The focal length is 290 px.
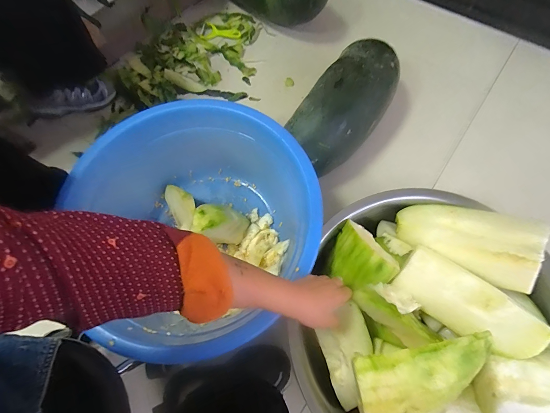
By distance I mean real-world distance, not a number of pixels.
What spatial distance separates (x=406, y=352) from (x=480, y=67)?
0.903 meters

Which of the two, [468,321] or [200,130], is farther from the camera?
[200,130]

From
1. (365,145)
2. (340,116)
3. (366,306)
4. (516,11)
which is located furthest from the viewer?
(516,11)

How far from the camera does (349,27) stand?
95.5 cm

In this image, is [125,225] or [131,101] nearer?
[125,225]

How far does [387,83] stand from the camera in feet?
2.152

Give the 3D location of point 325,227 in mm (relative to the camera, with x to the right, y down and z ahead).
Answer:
(100, 41, 576)

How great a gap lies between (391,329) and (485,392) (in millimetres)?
154

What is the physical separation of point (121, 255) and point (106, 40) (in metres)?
0.896

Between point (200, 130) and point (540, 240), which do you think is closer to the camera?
point (540, 240)

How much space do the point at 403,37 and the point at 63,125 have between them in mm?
1106

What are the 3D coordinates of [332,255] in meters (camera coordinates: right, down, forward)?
(0.113, 0.096, 0.573)

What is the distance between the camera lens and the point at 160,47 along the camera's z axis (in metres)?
0.926

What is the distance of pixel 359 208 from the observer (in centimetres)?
58.3

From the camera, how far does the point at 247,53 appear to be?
0.914 metres

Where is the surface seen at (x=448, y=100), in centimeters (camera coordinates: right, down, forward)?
(53.4, -32.6, 89.3)

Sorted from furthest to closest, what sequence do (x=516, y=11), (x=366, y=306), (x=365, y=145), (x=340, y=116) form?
(x=516, y=11) → (x=365, y=145) → (x=340, y=116) → (x=366, y=306)

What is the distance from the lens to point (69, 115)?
0.848 metres

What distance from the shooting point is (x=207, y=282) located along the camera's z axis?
0.930 ft

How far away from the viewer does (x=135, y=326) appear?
0.512m

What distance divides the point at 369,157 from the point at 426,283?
35.0 cm

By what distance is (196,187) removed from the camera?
0.765 meters

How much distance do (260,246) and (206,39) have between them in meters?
0.717
